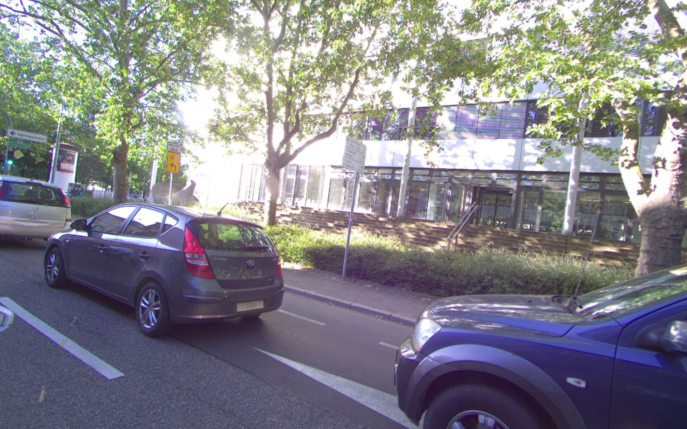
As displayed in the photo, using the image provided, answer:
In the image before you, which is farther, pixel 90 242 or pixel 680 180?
pixel 680 180

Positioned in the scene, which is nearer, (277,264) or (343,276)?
(277,264)

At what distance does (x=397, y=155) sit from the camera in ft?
75.2

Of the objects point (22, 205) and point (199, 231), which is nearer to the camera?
point (199, 231)

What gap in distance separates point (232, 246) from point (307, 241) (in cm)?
628

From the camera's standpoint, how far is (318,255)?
10.2 m

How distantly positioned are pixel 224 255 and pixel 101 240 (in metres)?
1.91

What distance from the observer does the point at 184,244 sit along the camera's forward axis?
157 inches

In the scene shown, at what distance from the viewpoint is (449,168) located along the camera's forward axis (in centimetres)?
2107

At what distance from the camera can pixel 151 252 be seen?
4055 mm

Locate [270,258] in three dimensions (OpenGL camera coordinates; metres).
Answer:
(-0.99, -0.44, -4.71)

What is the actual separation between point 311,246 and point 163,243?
6397 millimetres

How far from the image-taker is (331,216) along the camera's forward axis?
19.6m

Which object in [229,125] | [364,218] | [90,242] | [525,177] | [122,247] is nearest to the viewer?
[122,247]

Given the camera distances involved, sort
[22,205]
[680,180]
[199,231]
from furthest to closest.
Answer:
[22,205] > [680,180] > [199,231]

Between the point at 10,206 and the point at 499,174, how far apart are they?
24412 mm

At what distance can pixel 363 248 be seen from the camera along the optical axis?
10055 millimetres

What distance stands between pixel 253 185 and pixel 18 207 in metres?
24.5

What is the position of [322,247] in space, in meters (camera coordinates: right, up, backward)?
(-0.67, -0.66, -10.33)

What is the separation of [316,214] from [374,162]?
6.08 meters

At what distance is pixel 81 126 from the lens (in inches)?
1618

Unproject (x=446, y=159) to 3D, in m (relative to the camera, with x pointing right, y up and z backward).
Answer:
(6.10, 3.73, -21.21)

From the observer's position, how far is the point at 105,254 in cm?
452
